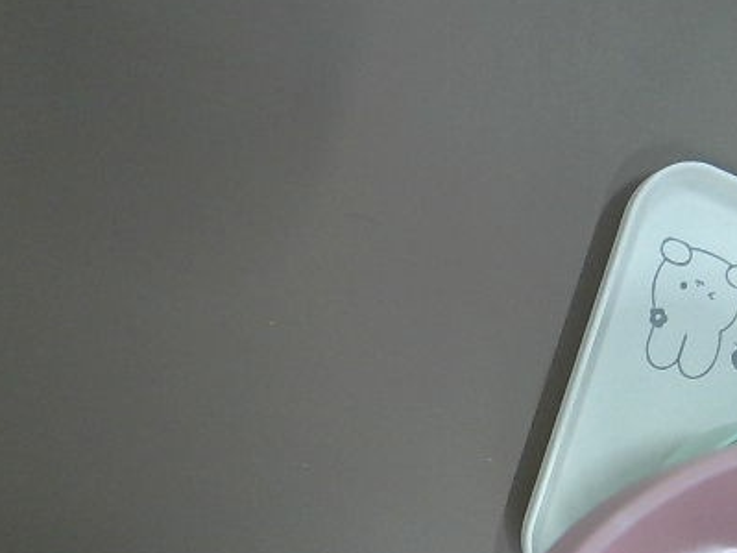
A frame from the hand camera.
[INFO] viewer distance to the surface at (409, 86): 0.388 meters.
[INFO] the surface at (372, 191) distance from lens: 0.386 meters.
[INFO] depth excess of the surface at (688, 322) over the surface at (61, 459): 0.071 meters.
[INFO] camera range to the surface at (464, 492): 0.401 meters.
[INFO] true distance the surface at (688, 322) to the surface at (61, 459): 0.302 meters.
[INFO] camera-to-surface at (374, 391) distance: 0.388 meters.
[INFO] point-to-point distance the surface at (372, 191)–the surface at (464, 492): 0.148 meters.
[INFO] direct distance the surface at (374, 391)–the surface at (510, 328): 0.072 meters.
